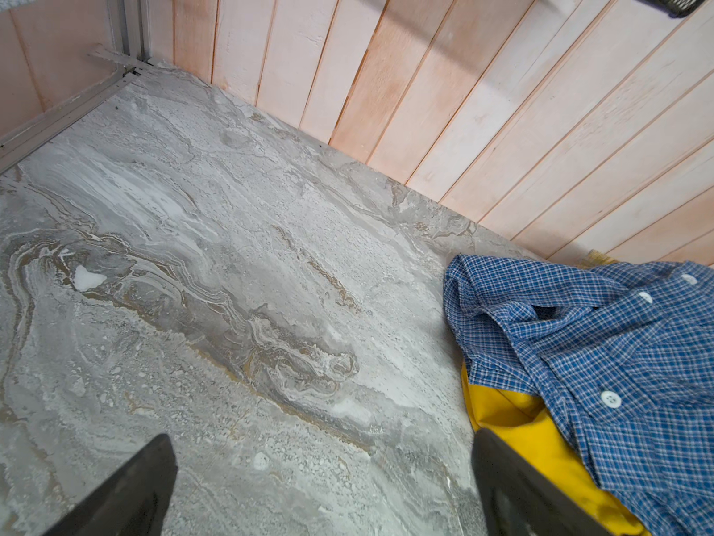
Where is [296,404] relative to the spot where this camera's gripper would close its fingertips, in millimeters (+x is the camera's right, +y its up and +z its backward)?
(-37, -47, -137)

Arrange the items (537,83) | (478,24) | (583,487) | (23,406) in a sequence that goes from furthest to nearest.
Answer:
(537,83)
(478,24)
(583,487)
(23,406)

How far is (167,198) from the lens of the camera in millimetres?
269

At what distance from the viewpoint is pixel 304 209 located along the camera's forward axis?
34.4 cm

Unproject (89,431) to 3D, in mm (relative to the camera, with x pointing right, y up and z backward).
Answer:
(-164, -93, -163)

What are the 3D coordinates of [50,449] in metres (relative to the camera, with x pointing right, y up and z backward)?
(-0.177, -0.098, -0.152)

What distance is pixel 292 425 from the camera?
0.723 feet

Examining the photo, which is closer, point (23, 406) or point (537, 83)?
point (23, 406)

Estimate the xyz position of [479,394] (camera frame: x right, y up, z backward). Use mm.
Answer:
(112, -111, -292)

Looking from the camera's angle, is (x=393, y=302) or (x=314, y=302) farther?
(x=393, y=302)

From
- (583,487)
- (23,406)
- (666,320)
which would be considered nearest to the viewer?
(23,406)

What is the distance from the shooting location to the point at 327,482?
21.2 cm

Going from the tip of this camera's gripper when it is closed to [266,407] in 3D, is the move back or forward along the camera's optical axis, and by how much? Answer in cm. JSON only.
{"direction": "forward", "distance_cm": 12.6}

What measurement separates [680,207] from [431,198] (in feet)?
1.12

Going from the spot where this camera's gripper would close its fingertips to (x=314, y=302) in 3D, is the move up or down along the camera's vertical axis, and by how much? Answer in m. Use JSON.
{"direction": "up", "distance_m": 0.022}

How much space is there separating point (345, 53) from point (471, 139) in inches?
7.96

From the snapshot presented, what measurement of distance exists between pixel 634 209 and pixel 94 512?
25.61 inches

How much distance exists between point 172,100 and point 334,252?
0.851 ft

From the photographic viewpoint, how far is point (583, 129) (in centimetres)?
42.7

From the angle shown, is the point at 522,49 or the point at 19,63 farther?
the point at 522,49

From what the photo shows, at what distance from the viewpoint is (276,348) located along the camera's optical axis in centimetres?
24.4

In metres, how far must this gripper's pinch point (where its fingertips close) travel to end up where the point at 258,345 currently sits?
0.16

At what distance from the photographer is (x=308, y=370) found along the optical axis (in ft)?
0.81

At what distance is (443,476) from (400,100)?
0.41 meters

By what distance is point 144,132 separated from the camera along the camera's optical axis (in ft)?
0.98

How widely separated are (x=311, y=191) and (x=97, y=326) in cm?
24.8

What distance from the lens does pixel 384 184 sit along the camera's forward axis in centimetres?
44.5
